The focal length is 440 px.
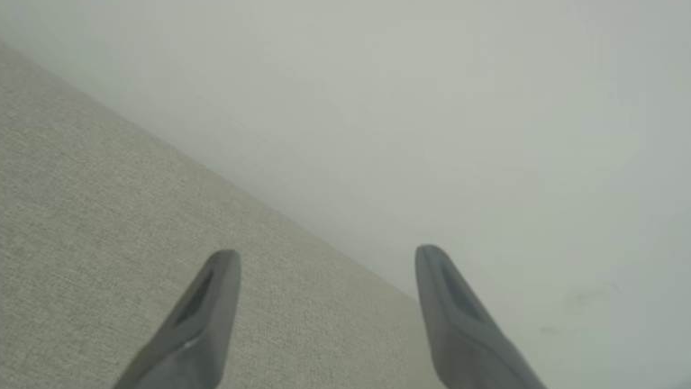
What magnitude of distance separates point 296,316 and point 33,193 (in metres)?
0.192

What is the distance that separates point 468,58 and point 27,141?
490 millimetres

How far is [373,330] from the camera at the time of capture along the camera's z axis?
0.397m

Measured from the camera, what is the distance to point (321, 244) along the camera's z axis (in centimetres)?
46.2

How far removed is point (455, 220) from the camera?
69.8 centimetres

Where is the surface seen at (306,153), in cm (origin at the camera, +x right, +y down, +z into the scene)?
(-5.5, -5.7, 61.9)

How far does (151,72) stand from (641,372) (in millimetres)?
1134

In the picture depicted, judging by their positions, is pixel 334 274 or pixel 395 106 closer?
pixel 334 274

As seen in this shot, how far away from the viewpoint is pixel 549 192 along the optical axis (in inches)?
27.22

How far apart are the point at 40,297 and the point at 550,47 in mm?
611

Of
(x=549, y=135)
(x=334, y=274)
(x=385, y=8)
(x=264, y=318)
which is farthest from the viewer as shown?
(x=549, y=135)

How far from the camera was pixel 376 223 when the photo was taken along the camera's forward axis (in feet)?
2.254

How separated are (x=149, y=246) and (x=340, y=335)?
0.163m

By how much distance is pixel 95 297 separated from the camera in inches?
9.13

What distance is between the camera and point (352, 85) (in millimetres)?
582

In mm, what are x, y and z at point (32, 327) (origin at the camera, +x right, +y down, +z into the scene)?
(-146, 62, 198)

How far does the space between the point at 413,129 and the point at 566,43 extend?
22.6 centimetres

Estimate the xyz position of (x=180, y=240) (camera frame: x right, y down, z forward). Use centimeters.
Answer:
(-11.8, 3.3, 31.2)

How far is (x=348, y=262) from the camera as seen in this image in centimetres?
46.9

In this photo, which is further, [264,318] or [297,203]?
[297,203]

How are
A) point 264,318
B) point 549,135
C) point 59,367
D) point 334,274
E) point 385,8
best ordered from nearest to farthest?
1. point 59,367
2. point 264,318
3. point 334,274
4. point 385,8
5. point 549,135

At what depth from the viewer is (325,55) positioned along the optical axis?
1.841 feet
